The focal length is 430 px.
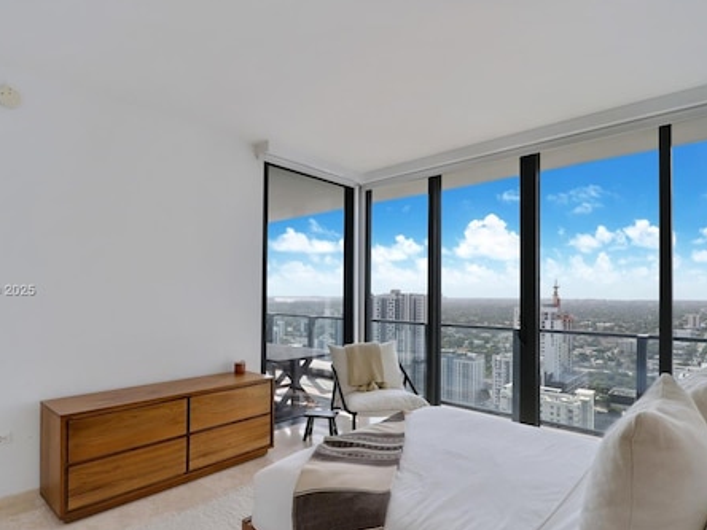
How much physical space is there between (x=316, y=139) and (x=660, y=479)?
3534mm

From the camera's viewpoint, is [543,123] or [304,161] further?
[304,161]

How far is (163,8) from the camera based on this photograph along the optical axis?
7.14 ft

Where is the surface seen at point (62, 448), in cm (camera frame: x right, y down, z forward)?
(-165, 104, 233)

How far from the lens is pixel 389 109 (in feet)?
10.9

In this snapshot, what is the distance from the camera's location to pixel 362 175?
5029mm

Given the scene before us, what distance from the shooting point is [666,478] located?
1.00 m

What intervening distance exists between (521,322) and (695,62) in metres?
2.12

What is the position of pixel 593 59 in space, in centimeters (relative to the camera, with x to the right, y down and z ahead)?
(141, -120, 267)

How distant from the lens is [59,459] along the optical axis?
7.66ft

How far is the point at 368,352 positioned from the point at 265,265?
4.16 ft

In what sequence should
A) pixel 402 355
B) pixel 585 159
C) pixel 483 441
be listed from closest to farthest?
pixel 483 441
pixel 585 159
pixel 402 355

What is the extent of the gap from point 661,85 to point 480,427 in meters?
2.54

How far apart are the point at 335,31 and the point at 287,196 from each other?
7.19 ft

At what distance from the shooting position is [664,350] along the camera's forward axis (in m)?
3.15

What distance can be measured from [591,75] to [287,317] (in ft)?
10.3

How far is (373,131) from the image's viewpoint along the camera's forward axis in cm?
377

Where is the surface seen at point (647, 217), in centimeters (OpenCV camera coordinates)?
(221, -35, 335)

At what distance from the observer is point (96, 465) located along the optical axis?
244cm

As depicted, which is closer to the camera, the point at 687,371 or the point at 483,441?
the point at 483,441

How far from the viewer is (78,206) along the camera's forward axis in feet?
9.41

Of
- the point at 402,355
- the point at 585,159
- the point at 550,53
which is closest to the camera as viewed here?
the point at 550,53

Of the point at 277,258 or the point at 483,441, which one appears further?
the point at 277,258
